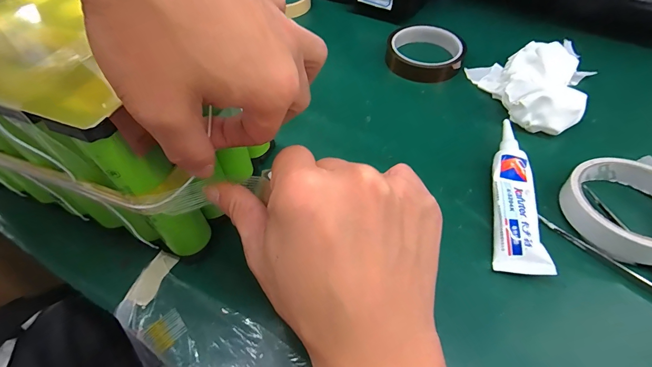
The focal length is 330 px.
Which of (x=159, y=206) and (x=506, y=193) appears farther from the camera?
(x=506, y=193)

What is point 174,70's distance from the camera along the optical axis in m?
0.116

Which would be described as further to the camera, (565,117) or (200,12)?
(565,117)

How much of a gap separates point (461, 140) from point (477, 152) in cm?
2.1

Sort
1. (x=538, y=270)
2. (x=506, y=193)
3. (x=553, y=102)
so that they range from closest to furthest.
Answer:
1. (x=538, y=270)
2. (x=506, y=193)
3. (x=553, y=102)

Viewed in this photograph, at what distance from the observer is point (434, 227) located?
155mm

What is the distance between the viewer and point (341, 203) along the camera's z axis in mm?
129

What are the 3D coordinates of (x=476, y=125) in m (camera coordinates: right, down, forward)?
(0.155, -0.059, 0.337)

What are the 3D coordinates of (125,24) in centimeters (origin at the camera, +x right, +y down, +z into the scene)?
(-6.5, -5.2, 10.6)

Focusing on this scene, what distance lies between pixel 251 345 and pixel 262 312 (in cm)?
2.2

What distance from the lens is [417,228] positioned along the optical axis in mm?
147

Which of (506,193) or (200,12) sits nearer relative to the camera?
(200,12)

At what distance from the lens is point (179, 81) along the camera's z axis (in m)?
0.120

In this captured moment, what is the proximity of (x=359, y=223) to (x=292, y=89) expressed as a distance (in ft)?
0.216

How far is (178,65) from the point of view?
0.379 ft

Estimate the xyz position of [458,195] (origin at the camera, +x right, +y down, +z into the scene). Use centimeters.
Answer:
(11.6, 1.0, 28.6)

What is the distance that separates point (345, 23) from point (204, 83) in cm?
42.2

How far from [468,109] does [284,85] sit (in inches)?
10.84

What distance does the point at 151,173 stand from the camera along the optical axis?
17.7 cm

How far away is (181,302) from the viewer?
23.0 centimetres

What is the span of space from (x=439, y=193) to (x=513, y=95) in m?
0.127

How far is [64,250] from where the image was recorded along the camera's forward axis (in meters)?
0.302

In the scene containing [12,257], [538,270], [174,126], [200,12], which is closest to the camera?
[200,12]
